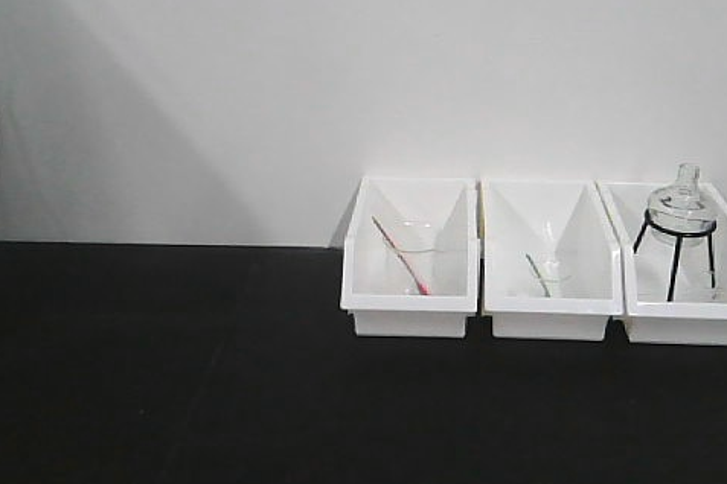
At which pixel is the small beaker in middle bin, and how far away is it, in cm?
(544, 274), 98.7 cm
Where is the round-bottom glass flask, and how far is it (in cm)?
(680, 210), 90.2 cm
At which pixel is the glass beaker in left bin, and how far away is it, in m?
(412, 244), 1.046 m
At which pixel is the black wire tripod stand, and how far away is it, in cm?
(646, 222), 101.5 cm
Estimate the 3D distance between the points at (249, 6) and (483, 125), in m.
0.336
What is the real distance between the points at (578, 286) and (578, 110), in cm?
23.0
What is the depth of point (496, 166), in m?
1.019
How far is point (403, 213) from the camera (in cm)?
103.8
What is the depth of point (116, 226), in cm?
108.0
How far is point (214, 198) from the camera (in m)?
1.049
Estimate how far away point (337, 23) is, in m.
0.945
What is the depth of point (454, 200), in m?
1.024
